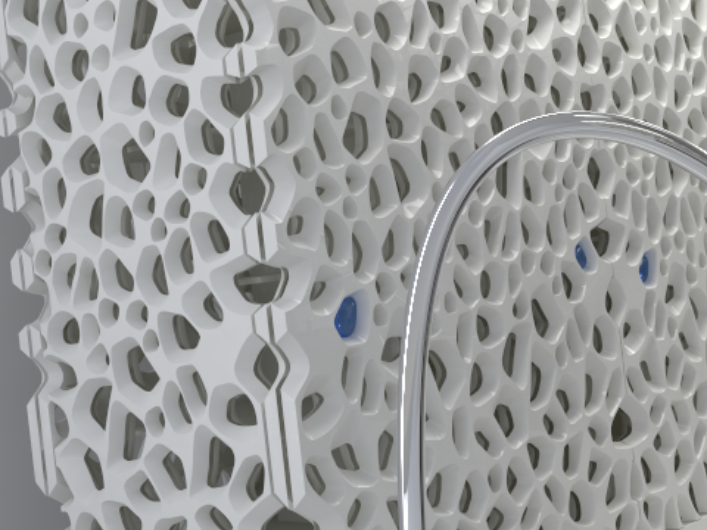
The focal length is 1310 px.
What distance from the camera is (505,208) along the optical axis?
4777mm

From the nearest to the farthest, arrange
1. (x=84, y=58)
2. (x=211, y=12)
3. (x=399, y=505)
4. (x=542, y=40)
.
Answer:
1. (x=399, y=505)
2. (x=211, y=12)
3. (x=84, y=58)
4. (x=542, y=40)

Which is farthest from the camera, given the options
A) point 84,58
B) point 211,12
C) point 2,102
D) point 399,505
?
point 2,102

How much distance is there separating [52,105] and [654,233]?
271 cm

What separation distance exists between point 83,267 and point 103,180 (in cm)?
32

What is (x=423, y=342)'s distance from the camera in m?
2.77

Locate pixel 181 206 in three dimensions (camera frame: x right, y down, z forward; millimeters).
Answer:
(-551, -187, 4171)

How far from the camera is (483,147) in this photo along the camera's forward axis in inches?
111

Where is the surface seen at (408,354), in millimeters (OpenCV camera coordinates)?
(114, 187, 2768)

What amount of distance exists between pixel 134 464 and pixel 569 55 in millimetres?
2398

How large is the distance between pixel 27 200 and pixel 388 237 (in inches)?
49.8

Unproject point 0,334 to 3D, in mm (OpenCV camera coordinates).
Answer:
(-1570, 312, 5701)

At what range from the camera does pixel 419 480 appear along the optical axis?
276 cm

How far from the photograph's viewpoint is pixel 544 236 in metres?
4.98

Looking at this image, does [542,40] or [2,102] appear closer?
[542,40]

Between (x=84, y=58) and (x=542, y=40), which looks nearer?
(x=84, y=58)

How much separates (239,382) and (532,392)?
4.79 feet

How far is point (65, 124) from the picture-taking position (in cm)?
468

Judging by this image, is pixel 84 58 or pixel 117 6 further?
pixel 84 58

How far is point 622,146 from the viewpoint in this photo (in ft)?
18.2

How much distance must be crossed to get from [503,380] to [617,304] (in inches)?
39.0

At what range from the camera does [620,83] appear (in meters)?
5.61

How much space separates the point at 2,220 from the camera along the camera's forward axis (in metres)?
5.76
